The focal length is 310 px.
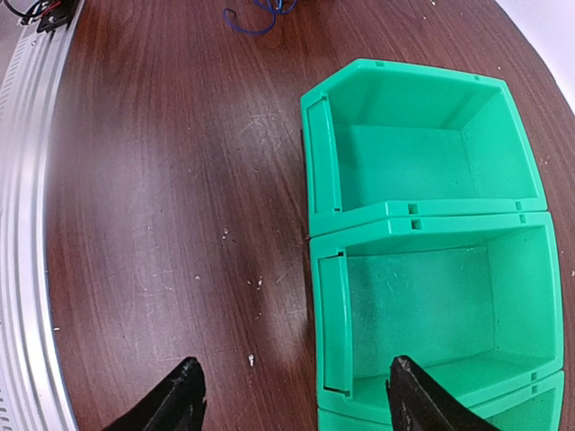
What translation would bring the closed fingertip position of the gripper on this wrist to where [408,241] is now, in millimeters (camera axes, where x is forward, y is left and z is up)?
(93, -73, 37)

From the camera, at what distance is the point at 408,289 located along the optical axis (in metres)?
0.232

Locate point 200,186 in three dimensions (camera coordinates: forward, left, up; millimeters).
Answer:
(250, 77, 23)

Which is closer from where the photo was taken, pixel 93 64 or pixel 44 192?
pixel 44 192

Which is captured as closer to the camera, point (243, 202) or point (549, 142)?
point (243, 202)

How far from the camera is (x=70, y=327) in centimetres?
20.9

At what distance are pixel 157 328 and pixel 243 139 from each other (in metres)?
0.177

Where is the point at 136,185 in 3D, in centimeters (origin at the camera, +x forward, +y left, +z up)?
(24.8, 13.9, 2.5)

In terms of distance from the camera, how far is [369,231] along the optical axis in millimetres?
173

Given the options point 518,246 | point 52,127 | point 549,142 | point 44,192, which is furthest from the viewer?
point 549,142

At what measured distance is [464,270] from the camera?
0.237m

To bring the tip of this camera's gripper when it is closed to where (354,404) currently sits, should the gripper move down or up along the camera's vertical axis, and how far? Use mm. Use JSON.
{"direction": "down", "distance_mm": 62}

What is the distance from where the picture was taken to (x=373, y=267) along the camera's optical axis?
235 millimetres

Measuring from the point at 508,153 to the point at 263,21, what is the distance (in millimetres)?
296

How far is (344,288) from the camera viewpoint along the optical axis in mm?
185

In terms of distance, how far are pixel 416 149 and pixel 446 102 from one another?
0.054 m

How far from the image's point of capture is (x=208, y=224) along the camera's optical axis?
24.2cm

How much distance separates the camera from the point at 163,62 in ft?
0.946

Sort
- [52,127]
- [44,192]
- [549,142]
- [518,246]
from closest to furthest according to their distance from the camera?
1. [518,246]
2. [44,192]
3. [52,127]
4. [549,142]

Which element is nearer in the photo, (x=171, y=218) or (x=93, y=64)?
(x=171, y=218)

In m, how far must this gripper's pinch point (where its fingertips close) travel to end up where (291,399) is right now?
0.145

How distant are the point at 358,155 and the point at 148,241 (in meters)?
0.195

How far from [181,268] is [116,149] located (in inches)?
5.34

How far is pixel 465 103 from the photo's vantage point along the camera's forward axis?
0.229m

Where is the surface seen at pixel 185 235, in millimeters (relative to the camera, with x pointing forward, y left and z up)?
(238, 87, -18)

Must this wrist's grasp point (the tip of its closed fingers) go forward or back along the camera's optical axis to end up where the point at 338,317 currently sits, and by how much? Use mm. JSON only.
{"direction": "forward", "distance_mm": 92}

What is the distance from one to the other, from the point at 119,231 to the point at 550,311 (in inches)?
13.76
